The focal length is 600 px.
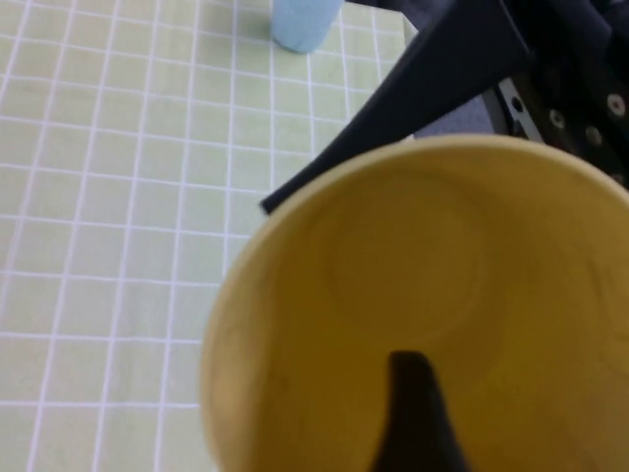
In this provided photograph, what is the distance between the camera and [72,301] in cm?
47.7

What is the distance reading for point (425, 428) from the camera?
8.2 cm

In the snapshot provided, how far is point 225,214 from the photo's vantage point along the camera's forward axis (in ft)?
1.826

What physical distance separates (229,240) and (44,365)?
0.594 ft

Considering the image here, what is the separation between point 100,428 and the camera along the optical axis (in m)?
0.432

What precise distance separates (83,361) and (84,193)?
15.8 centimetres

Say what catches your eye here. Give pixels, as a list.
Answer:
- yellow cup (413,266)

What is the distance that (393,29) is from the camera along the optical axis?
30.52 inches

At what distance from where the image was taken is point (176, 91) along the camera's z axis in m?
0.625

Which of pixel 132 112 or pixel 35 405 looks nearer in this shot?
pixel 35 405

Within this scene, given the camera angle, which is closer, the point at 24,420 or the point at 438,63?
the point at 438,63

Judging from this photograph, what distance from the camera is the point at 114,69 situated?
0.621 m

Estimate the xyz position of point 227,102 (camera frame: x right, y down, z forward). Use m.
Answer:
(-0.094, -0.147, 0.634)

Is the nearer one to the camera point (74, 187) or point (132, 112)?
point (74, 187)

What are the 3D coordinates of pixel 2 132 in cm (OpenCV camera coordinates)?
(-28.5, -10.0, 54.8)

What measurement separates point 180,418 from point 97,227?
18.2 cm

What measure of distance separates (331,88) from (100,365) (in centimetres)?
39.8

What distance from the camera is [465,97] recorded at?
0.142m
